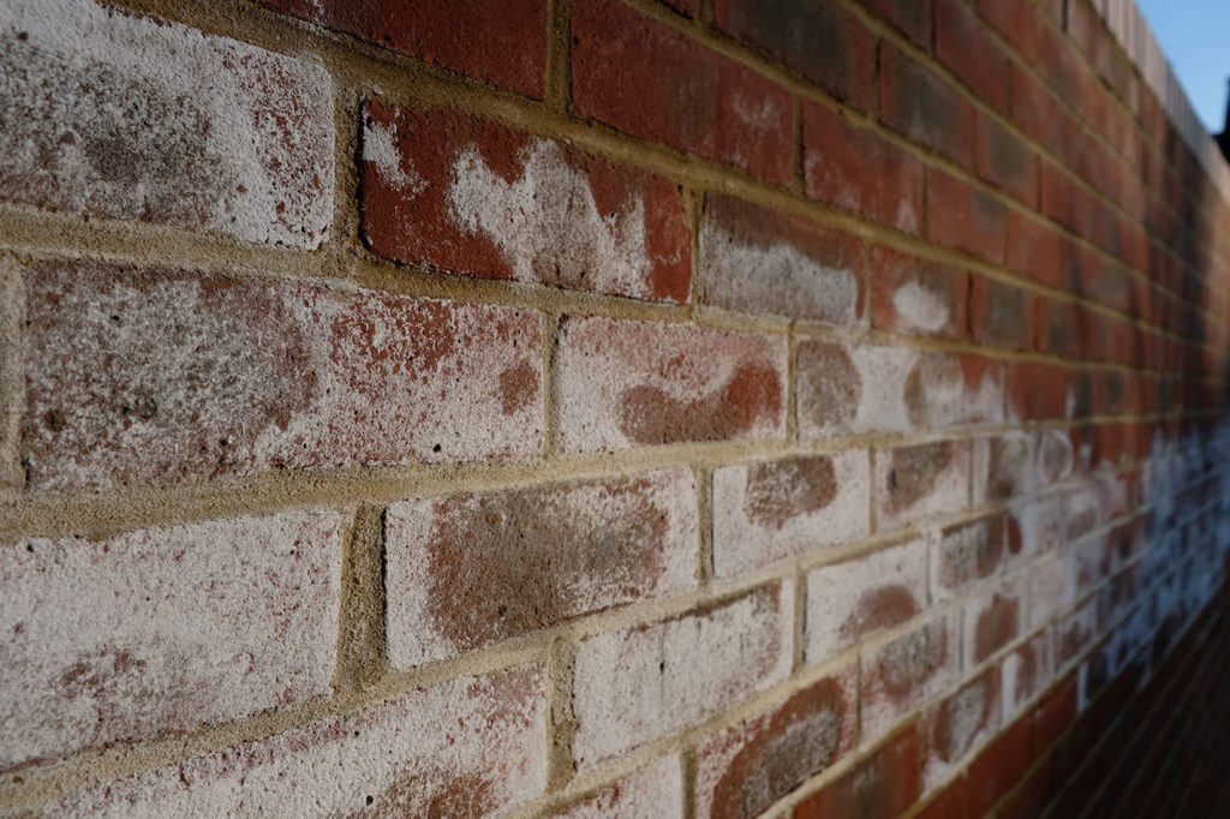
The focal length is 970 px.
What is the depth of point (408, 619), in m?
0.387
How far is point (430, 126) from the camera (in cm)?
38.8
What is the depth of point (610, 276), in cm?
45.8
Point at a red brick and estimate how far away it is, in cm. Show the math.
Pixel: (263, 376)
Opposite edges: (28, 372), (541, 384)
Apparent span = √((541 - 28)² + (384 - 372)²) = 513 px
Physical span ≈ 18.0 cm
Depth = focal length × physical span / apparent span = 970 × 18.0 / 513 = 34.0 cm
